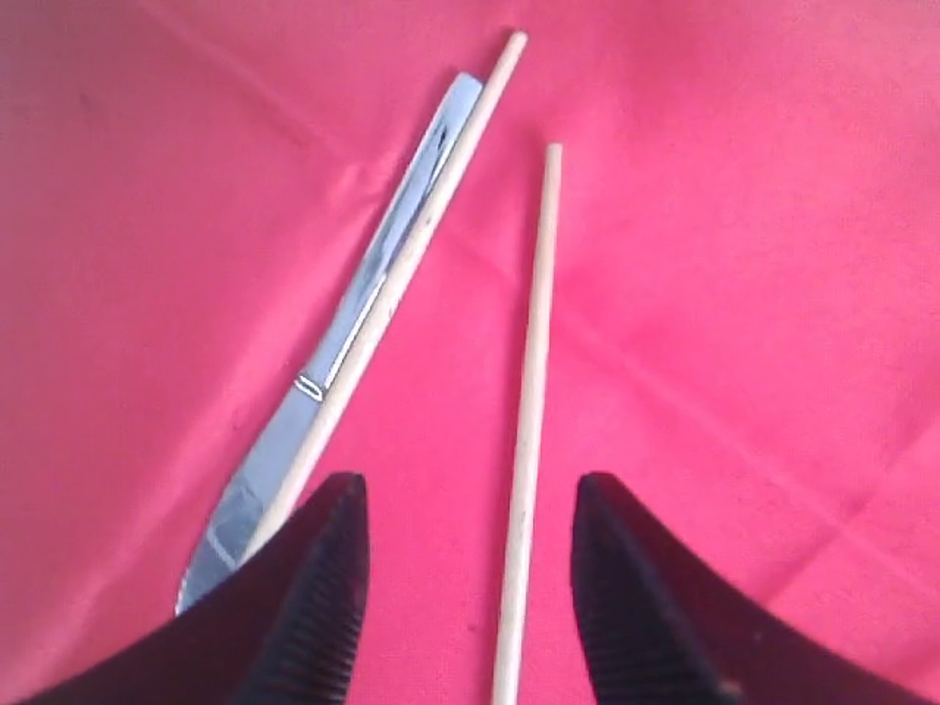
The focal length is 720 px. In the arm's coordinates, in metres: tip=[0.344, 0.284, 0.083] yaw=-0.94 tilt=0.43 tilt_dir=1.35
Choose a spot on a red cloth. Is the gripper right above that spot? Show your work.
Red cloth: at (203, 154)
Spot straight below the gripper: (561, 428)
Error right in the picture ≈ -0.124 m
Error up in the picture ≈ 0.084 m
Picture right, in the arm's axes = (cos(yaw), sin(yaw)) = (cos(-0.94), sin(-0.94)) = (0.590, -0.808)
Picture up, in the arm's axes = (-sin(yaw), cos(yaw)) = (0.808, 0.590)
Move = error right × picture right + error up × picture up = -0.124 × (0.590, -0.808) + 0.084 × (0.808, 0.590) = (-0.005, 0.150) m
Target = tip + move = (0.344, 0.284) + (-0.005, 0.150) = (0.339, 0.434) m
Length of the move = √((-0.005)² + 0.150²) = 0.150 m
Lined up (within 0.02 m)? 0.150 ≥ 0.02, so no
